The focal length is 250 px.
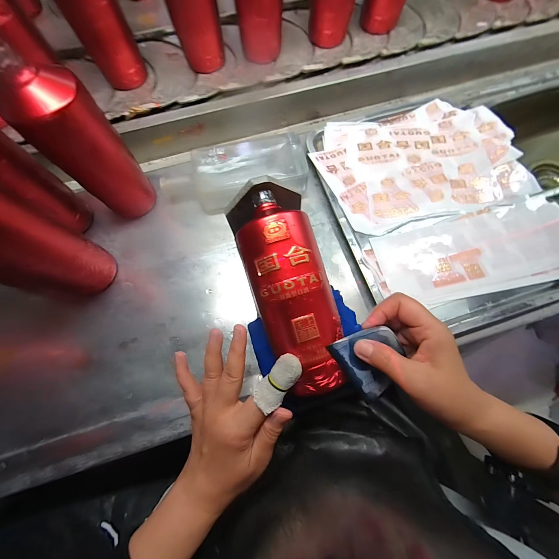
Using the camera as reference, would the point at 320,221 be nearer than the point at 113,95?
Yes

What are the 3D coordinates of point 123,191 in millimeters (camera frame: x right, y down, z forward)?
(-227, -129, 363)

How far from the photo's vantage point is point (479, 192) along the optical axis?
0.40m

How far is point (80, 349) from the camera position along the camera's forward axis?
348 millimetres

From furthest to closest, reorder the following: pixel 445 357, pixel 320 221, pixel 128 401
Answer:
pixel 320 221 > pixel 128 401 > pixel 445 357

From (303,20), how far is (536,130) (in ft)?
2.14

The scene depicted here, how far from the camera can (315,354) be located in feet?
0.77

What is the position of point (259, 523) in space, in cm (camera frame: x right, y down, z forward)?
(-2.1, 25.9, 26.5)

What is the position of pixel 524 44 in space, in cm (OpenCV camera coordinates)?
(46.0, -44.1, 46.9)

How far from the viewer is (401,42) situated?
475mm

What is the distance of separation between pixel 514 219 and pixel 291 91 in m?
0.42

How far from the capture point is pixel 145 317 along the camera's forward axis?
1.174 feet

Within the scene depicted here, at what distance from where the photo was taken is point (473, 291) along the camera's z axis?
13.90 inches

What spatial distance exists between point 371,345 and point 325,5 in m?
0.57

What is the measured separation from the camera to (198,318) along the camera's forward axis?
1.169 ft

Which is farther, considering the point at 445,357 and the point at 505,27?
the point at 505,27

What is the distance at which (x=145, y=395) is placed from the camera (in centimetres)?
32.6

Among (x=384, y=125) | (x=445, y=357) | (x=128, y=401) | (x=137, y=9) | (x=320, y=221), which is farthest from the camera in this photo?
(x=137, y=9)

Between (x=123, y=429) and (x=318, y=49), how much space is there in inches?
28.07

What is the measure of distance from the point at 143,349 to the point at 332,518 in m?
0.29

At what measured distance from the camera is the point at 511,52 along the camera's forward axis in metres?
0.48

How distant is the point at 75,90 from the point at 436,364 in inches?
17.32

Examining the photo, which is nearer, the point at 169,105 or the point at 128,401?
the point at 128,401
